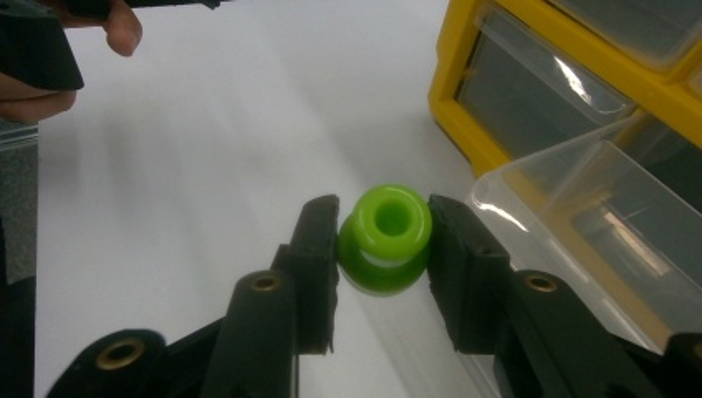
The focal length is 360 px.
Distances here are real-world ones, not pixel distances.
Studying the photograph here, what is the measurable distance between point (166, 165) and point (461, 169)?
0.22m

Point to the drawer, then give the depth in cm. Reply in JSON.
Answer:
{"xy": [596, 216], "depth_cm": 18.2}

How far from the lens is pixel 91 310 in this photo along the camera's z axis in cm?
19.1

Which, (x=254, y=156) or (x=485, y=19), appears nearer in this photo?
(x=485, y=19)

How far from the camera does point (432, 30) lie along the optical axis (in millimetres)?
408

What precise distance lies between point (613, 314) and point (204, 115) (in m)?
0.29

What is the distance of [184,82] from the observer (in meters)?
0.31

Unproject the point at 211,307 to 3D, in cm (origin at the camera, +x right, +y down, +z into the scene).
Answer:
(-7.7, 6.0, 19.9)

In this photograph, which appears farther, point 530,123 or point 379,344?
point 530,123

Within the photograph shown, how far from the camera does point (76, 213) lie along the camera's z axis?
225mm

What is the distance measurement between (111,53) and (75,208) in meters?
0.17

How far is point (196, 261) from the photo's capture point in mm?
214

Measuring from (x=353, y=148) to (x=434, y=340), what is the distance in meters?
0.15

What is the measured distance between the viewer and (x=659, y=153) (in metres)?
0.17

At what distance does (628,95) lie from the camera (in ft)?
0.56

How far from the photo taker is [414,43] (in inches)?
15.28

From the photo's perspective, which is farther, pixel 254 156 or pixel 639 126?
pixel 254 156

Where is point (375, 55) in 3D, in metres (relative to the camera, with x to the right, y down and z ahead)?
(0.025, -0.146, 0.366)

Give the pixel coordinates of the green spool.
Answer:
(384, 234)
